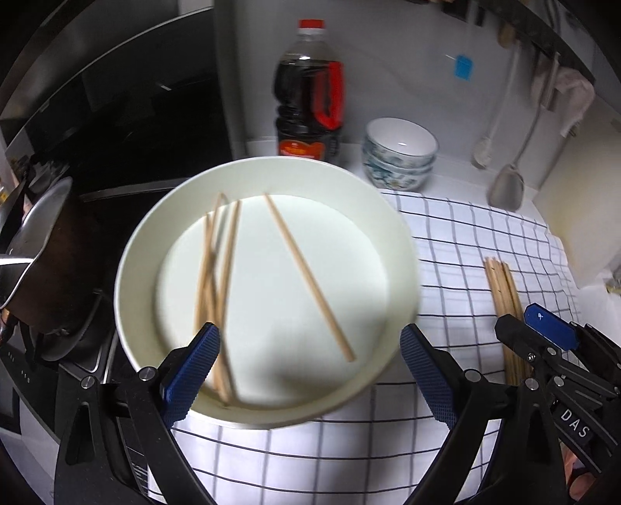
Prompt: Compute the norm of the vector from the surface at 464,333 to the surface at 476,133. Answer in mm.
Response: roughly 380 mm

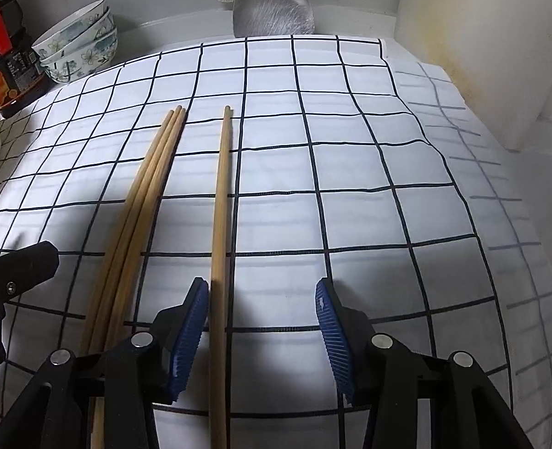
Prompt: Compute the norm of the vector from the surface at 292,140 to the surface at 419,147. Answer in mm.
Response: roughly 92 mm

